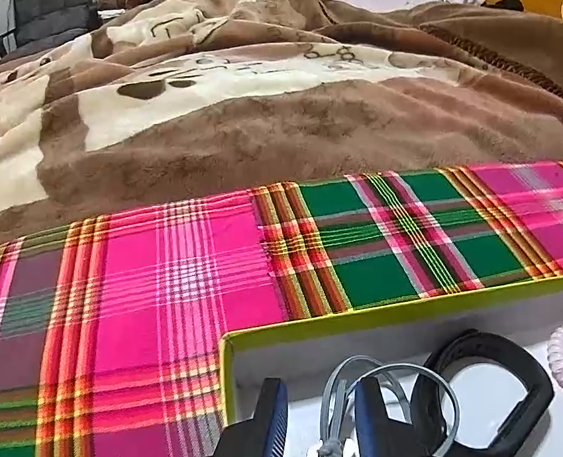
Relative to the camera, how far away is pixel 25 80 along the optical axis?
757 millimetres

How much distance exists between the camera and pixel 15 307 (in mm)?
195

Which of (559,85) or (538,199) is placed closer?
(538,199)

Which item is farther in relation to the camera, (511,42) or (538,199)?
(511,42)

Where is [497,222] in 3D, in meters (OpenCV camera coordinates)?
(0.143, -0.007, 0.245)

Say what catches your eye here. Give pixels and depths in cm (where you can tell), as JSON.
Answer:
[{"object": "grey cord bracelet", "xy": [350, 418]}, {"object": "brown blanket", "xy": [263, 106], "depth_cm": 53.1}, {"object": "black wristband", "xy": [489, 405], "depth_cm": 14.3}]

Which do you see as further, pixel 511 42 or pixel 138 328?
pixel 511 42

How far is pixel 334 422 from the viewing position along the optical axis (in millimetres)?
129

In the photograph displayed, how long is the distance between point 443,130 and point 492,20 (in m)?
0.470

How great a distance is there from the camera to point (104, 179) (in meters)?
0.411

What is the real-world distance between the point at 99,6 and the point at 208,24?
1.439m

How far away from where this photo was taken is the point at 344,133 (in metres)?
0.503

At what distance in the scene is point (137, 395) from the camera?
0.510ft

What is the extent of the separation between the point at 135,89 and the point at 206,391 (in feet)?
1.875

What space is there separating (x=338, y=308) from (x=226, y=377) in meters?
0.079

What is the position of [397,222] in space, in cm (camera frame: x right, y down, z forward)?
(7.1, -0.5, 24.5)

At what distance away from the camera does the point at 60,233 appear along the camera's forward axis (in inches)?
9.70

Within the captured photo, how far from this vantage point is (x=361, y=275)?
0.688 ft
